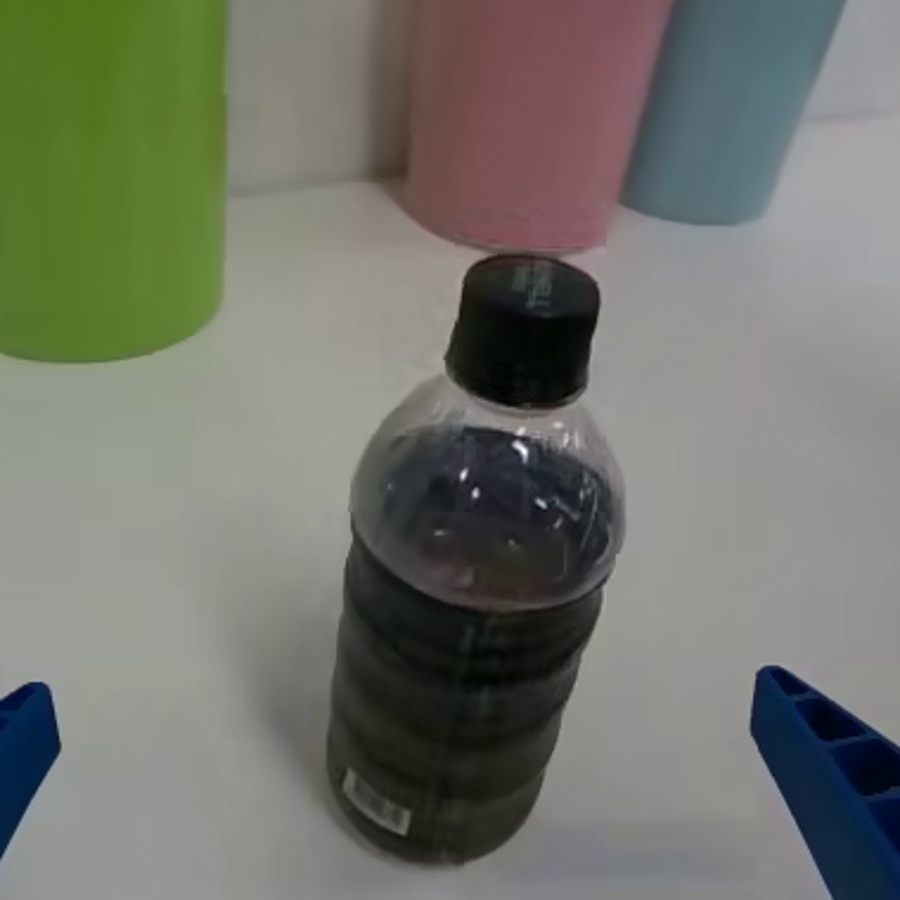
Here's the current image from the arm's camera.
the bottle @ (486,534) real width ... 6.3 cm.
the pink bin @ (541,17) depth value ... 52.1 cm.
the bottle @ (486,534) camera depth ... 20.6 cm.
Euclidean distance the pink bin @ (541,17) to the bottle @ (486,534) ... 41.1 cm.
